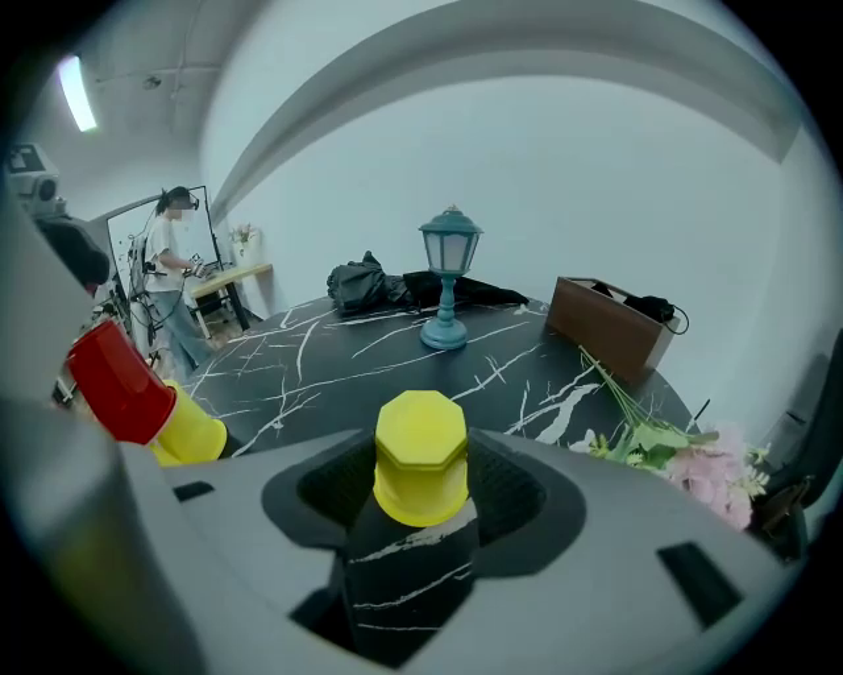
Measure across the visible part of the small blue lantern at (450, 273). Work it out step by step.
Real span: about 19.3 cm
Edges: (450, 206), (452, 348)
Apparent span = sqrt((452 - 450)^2 + (348 - 206)^2) = 142 px
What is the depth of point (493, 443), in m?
0.083
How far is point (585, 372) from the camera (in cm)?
23.3
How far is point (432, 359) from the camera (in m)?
0.271
